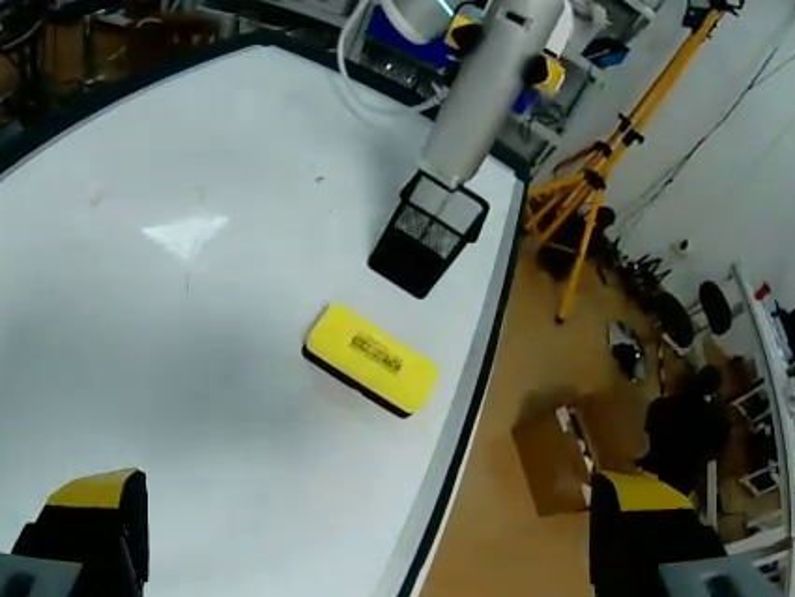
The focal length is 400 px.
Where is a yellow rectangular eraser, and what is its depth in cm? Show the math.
Location: (369, 360)
Edges: (314, 325), (428, 397)
Span in pixels = sqrt((428 - 314)**2 + (397 - 325)**2) = 135 px
True span ~ 11.0 cm
Depth = focal length * true span / span in pixels = 400 * 11.0 / 135 = 32.6 cm
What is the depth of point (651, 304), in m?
2.18
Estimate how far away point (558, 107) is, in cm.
181.3
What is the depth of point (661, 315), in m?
1.58
